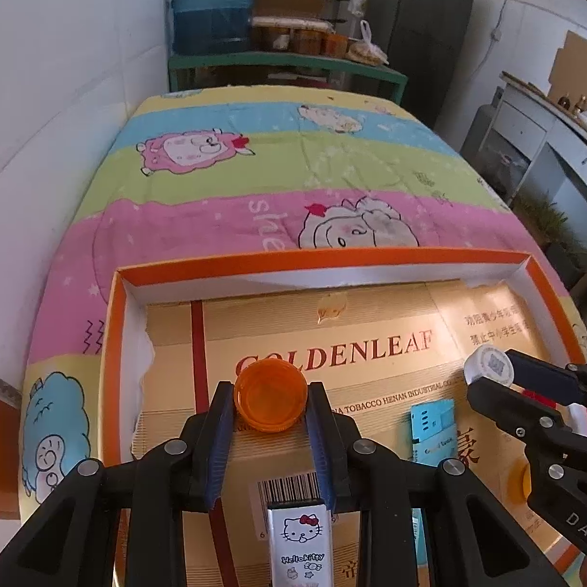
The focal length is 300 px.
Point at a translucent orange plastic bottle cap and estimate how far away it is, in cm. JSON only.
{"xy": [270, 401], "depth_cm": 12.0}
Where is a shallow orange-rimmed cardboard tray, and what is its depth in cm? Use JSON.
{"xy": [111, 350], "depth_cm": 11.3}
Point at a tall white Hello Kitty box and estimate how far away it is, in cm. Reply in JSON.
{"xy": [301, 551], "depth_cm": 8.6}
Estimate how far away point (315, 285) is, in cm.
16.5
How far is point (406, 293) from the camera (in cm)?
17.4
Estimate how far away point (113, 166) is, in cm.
24.5
